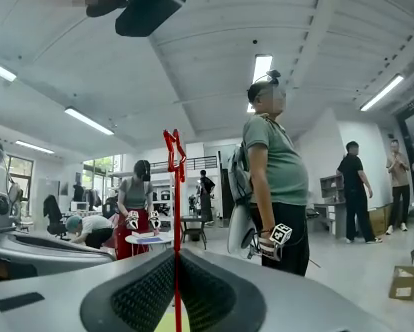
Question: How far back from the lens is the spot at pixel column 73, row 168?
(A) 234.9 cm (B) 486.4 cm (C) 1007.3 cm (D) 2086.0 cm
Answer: (B) 486.4 cm

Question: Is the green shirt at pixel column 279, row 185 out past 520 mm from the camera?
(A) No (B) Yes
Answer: (B) Yes

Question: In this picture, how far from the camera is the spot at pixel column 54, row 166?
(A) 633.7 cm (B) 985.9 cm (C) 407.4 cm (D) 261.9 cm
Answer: (C) 407.4 cm

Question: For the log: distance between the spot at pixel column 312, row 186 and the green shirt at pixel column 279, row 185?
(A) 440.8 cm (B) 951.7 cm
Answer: (A) 440.8 cm

